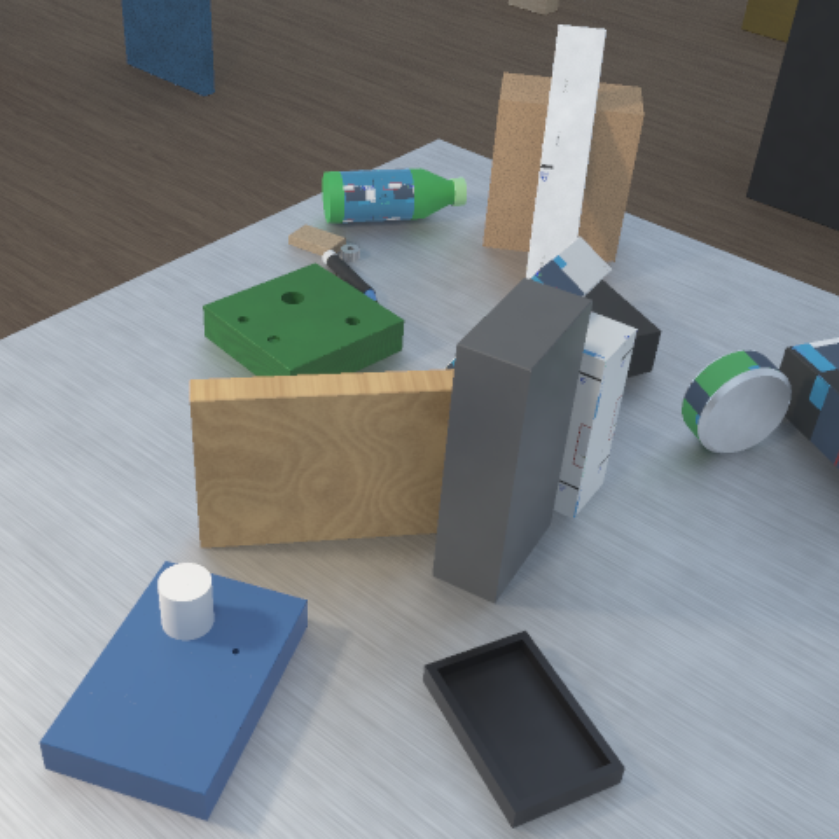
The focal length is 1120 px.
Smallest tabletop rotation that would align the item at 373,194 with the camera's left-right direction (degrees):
13
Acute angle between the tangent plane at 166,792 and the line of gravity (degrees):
1
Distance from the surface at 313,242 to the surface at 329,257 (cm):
3.9
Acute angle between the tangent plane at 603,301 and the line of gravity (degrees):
90
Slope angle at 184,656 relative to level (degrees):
0
